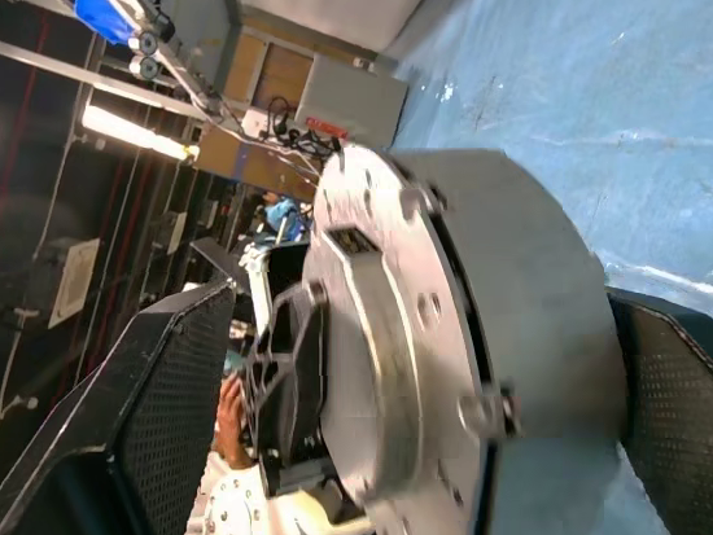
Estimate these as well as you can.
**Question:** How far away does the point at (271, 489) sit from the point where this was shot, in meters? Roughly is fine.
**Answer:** 0.15 m.

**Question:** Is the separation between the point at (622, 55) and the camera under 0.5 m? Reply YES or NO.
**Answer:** YES.

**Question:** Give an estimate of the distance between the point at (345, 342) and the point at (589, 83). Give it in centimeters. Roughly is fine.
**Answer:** 29 cm.

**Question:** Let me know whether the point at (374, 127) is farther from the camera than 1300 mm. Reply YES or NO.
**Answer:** NO.

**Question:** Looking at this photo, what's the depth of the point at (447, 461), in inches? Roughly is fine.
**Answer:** 3 in.

